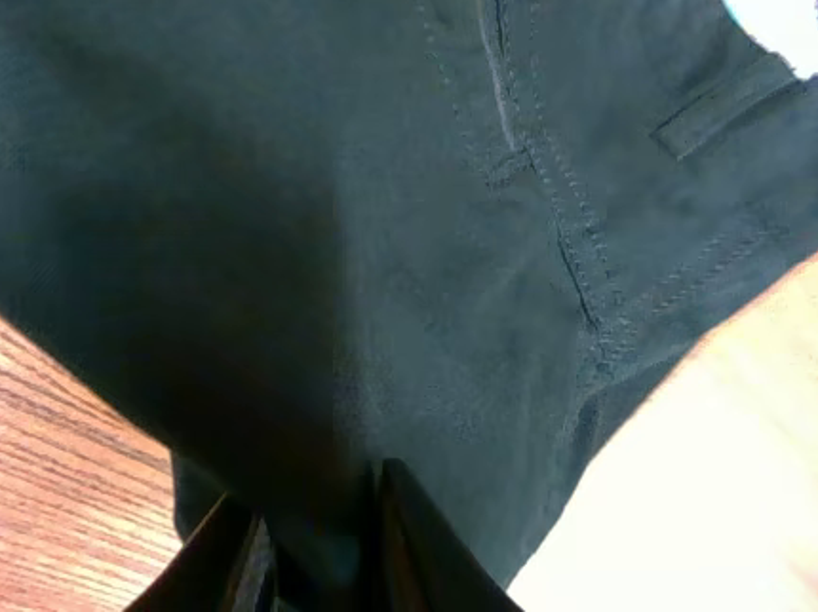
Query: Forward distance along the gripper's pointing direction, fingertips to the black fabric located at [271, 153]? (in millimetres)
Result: 84
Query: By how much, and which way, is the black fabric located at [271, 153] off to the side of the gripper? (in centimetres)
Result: left: 1.5
